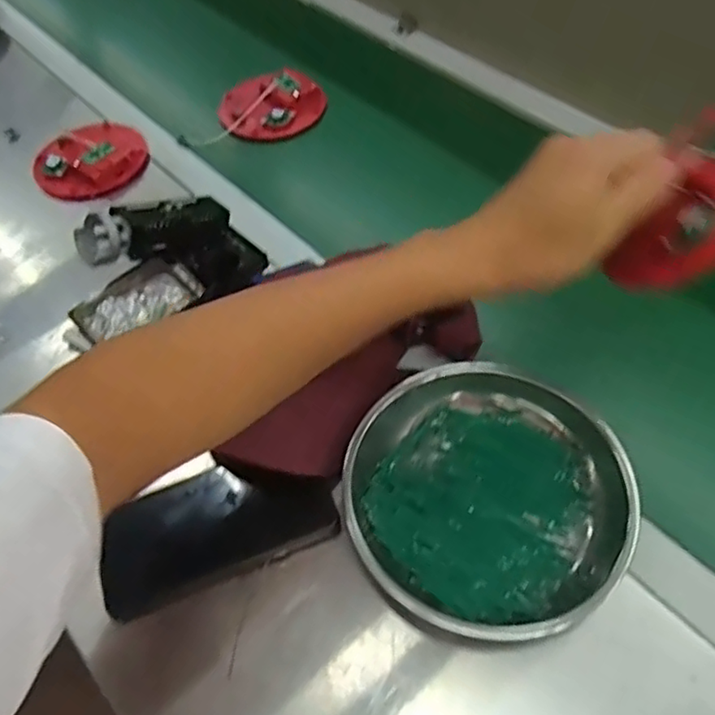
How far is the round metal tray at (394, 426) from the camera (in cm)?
43.6
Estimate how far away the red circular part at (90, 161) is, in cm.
69.0
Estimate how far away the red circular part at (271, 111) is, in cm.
73.2
